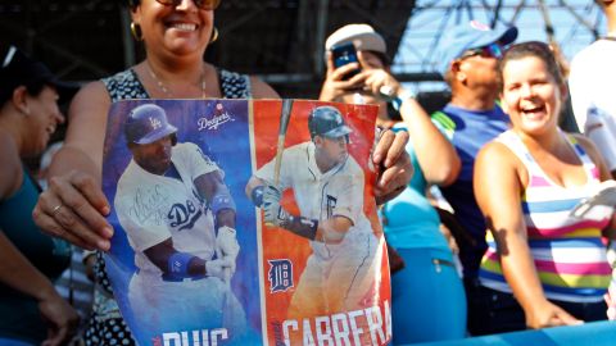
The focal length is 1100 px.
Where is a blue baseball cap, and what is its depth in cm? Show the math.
Position in the image: (470, 41)
Endpoints: (436, 53), (515, 27)
Size in the image = sqrt((515 - 436)^2 + (53 - 27)^2) = 83 px
Physical size: about 25.8 cm
Depth = focal length * physical size / size in the image = 1100 * 25.8 / 83 = 341.9 cm
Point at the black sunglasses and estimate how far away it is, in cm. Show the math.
Position in the image: (485, 51)
Endpoints: (458, 58), (502, 50)
Size in the image = sqrt((502 - 458)^2 + (58 - 50)^2) = 45 px
Physical size: about 13.7 cm
Depth = focal length * physical size / size in the image = 1100 * 13.7 / 45 = 334.9 cm
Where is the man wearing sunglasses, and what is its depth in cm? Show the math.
Position in the image: (471, 131)
Endpoints: (469, 328), (474, 21)
Size in the image = sqrt((474 - 469)^2 + (328 - 21)^2) = 307 px
Physical size: about 94.0 cm
Depth = focal length * physical size / size in the image = 1100 * 94.0 / 307 = 336.8 cm
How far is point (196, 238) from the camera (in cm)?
216.1
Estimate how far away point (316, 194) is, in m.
2.21
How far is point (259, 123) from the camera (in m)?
2.20
